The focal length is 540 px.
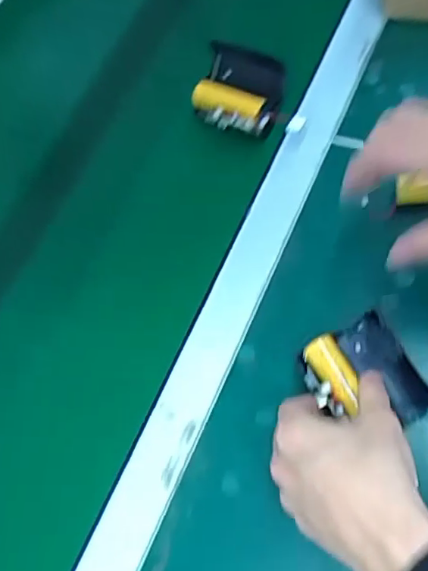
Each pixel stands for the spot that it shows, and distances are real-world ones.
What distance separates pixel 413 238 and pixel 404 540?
6.87 inches

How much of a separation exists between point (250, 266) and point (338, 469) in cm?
21.4

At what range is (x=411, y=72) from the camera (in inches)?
19.05

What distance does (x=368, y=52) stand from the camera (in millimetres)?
500

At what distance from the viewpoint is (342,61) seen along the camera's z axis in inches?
20.00

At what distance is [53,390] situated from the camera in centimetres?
52.8

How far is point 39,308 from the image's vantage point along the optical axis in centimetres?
52.7

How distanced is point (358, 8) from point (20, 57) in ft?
1.42

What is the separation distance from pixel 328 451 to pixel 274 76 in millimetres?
344

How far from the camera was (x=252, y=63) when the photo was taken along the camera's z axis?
48.2 centimetres

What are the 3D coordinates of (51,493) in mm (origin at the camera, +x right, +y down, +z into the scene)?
(-144, 193, 513)

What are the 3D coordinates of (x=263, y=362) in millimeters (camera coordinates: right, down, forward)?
(41, 60, 410)

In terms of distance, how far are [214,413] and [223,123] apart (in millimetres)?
266

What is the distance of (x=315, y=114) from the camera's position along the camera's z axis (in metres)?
0.50

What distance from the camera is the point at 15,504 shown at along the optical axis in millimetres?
505

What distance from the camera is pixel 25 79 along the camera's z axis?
72.9 cm

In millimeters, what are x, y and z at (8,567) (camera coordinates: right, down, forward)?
(-173, 246, 485)

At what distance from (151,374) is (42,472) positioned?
0.431 feet
